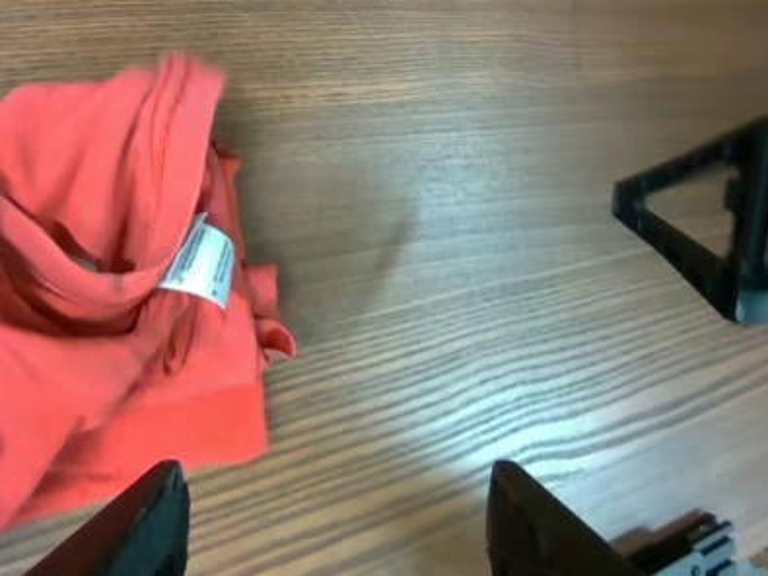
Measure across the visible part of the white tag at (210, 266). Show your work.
Real size ≈ 2.4 cm
Endpoints: (180, 250), (231, 278)
Size in the image = √((231 − 180)² + (278 − 250)²) = 58 px
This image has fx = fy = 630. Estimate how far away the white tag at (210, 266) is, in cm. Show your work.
Depth = focal length × real size ÷ size in the image = 630 × 2.4 ÷ 58 = 26.1 cm
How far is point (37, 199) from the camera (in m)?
0.239
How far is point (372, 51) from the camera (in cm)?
35.9
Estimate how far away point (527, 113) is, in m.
0.408
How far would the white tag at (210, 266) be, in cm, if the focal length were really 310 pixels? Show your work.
Depth = focal length × real size ÷ size in the image = 310 × 2.4 ÷ 58 = 12.8 cm
